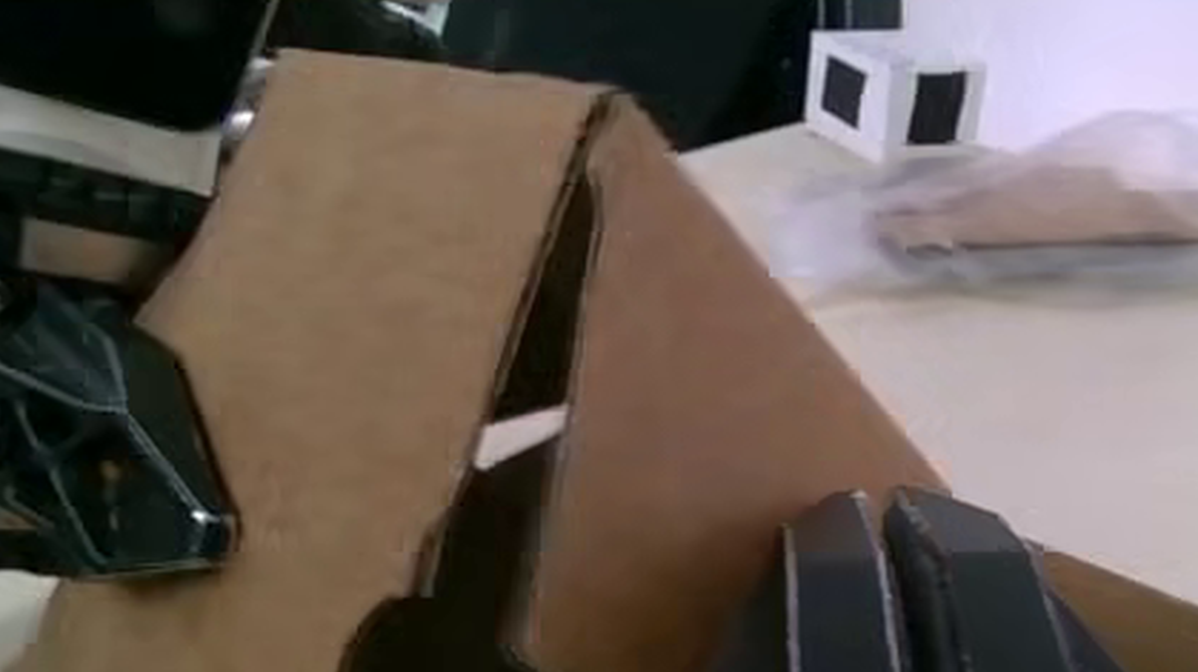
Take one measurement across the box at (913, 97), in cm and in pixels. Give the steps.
Actual size ≈ 13.7 cm
Edge pixels: (807, 97), (982, 97)
Apparent size = 982 - 807 = 175 px
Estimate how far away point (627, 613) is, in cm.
9.4
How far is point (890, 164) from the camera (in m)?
0.794
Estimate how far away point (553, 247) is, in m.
0.090
